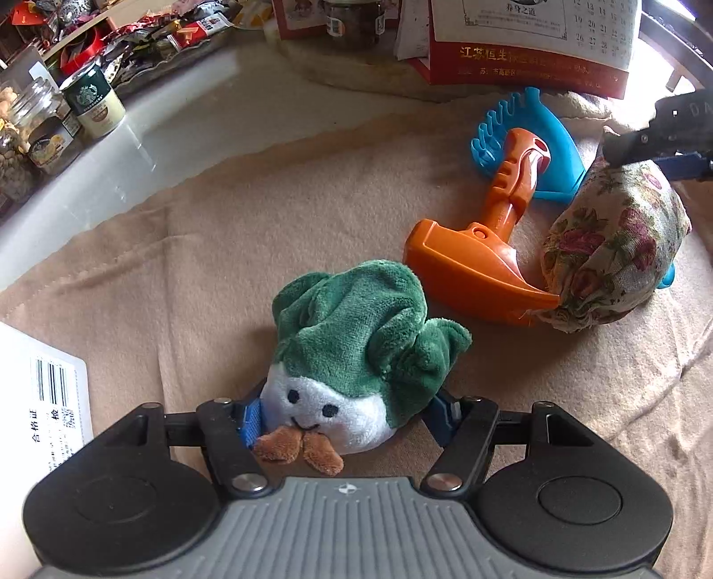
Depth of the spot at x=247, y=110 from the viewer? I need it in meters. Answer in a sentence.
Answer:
The range from the camera to the spot at x=247, y=110 is 0.240 meters.
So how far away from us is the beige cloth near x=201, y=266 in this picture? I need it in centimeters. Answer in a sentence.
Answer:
The camera sees the beige cloth near x=201, y=266 at a depth of 18.5 centimeters.
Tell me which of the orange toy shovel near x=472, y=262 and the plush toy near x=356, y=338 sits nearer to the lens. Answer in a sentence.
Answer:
Looking at the orange toy shovel near x=472, y=262 and the plush toy near x=356, y=338, the camera sits closer to the plush toy.
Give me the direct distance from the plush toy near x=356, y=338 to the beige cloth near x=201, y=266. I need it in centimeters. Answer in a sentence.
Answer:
The plush toy near x=356, y=338 and the beige cloth near x=201, y=266 are 12.0 centimeters apart.
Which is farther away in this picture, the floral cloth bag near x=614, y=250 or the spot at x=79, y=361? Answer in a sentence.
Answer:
Out of the floral cloth bag near x=614, y=250 and the spot at x=79, y=361, the one further from the camera is the spot at x=79, y=361.
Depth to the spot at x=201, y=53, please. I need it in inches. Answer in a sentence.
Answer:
The spot at x=201, y=53 appears at a camera distance of 11.8 inches.
